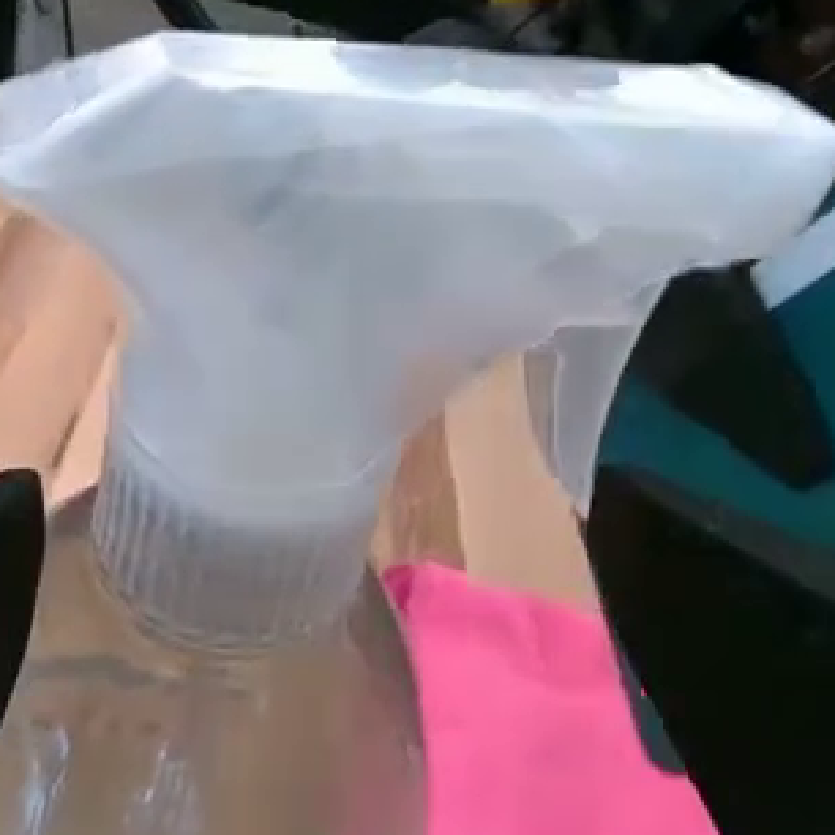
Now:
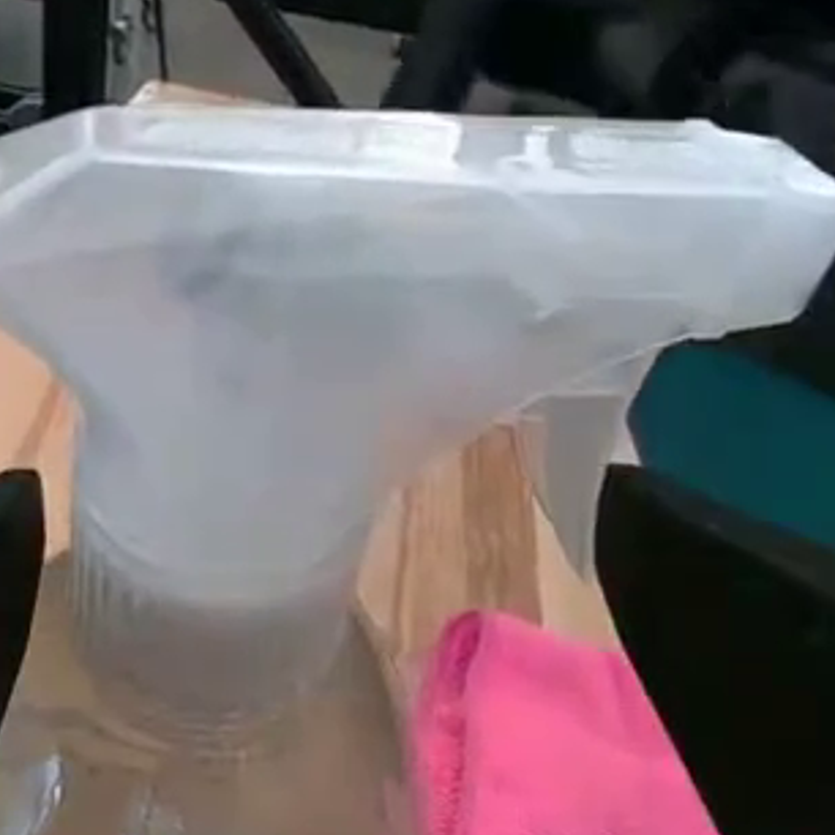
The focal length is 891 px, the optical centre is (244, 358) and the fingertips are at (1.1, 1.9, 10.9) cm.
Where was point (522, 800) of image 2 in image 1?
[464, 733]
